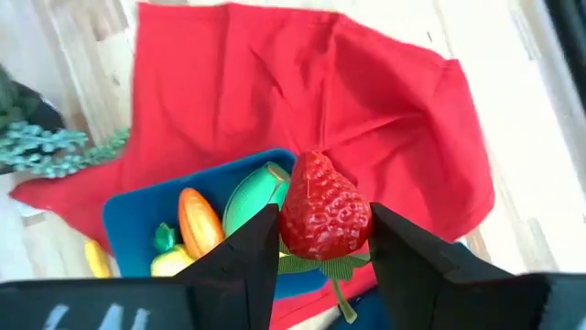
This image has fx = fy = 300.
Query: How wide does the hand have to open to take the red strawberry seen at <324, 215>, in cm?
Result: 2.9 cm
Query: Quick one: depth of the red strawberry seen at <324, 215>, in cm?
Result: 8.8 cm
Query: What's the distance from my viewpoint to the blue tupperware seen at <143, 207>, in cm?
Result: 31.2 cm
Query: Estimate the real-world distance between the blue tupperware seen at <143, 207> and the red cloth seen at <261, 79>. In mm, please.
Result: 184 mm
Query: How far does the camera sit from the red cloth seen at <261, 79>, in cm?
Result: 30.9 cm
